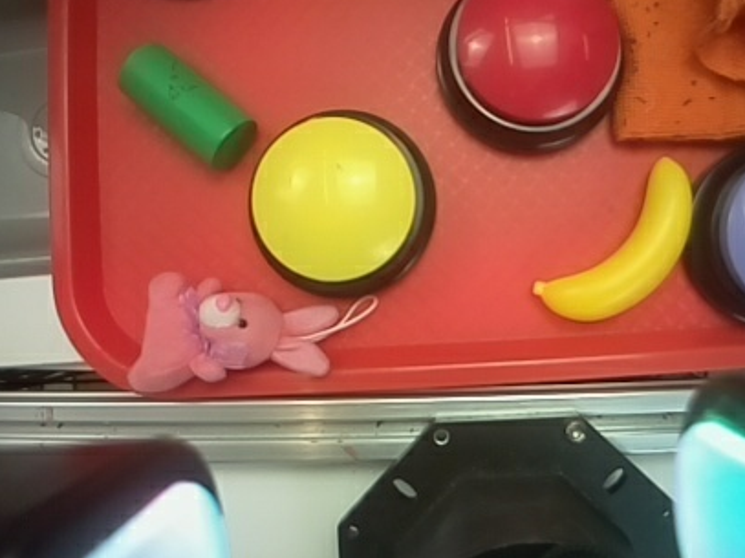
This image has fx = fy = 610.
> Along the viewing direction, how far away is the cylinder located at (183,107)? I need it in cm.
~26 cm
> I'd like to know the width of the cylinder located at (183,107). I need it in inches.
~1 in
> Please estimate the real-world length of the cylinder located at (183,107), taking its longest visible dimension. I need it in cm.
~7 cm
